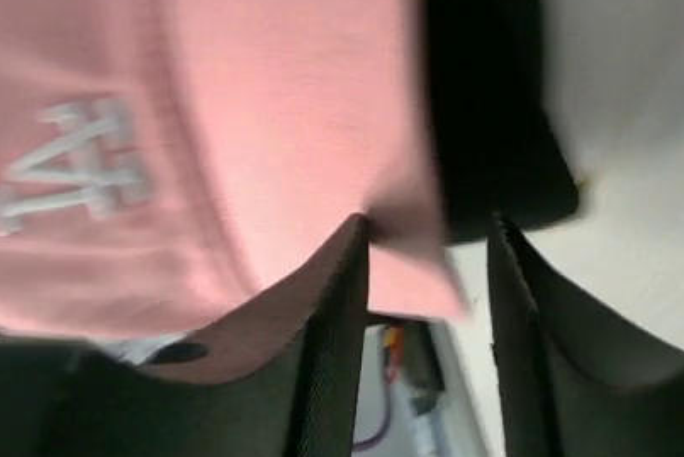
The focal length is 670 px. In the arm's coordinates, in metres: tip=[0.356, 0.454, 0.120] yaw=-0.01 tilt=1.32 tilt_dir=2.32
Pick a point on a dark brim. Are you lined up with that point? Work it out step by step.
Dark brim: pixel (474, 21)
Where the gripper would land if lowered straight down: (424, 213)
Error right in the picture ≈ -0.018 m, after correcting for the viewing angle (in raw pixels, the point is right of the landing spot)
Error up in the picture ≈ 0.044 m
Picture right, in the arm's axes = (cos(yaw), sin(yaw)) = (cos(-0.01), sin(-0.01)) = (1.000, -0.010)
Picture up, in the arm's axes = (-sin(yaw), cos(yaw)) = (0.010, 1.000)
Move = error right × picture right + error up × picture up = -0.018 × (1.000, -0.010) + 0.044 × (0.010, 1.000) = (-0.018, 0.044) m
Goal = tip + move = (0.356, 0.454) + (-0.018, 0.044) = (0.338, 0.498) m
Length of the move = √((-0.018)² + 0.044²) = 0.048 m
Lined up (within 0.02 m)? 0.048 ≥ 0.02, so no
